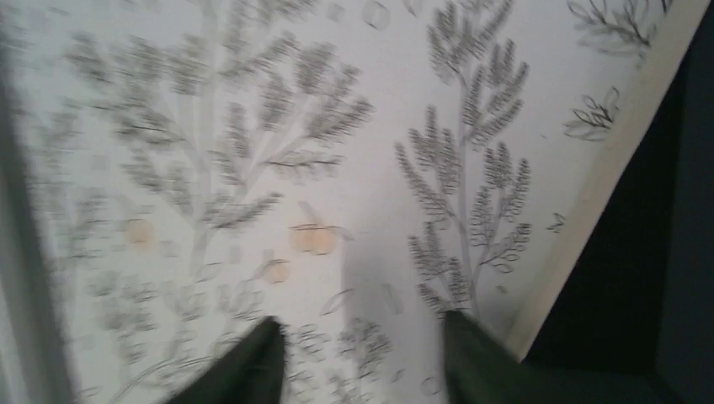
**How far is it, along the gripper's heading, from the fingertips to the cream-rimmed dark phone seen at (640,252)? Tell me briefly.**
The cream-rimmed dark phone seen at (640,252): 1.4 centimeters.

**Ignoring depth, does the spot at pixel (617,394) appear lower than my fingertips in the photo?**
Yes.

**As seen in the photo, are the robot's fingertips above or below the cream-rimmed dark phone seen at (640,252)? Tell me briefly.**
The robot's fingertips appear below the cream-rimmed dark phone seen at (640,252) in the photo.

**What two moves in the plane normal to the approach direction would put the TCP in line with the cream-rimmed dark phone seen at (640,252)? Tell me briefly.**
Roughly 7.5 centimeters right and 1.8 centimeters up.

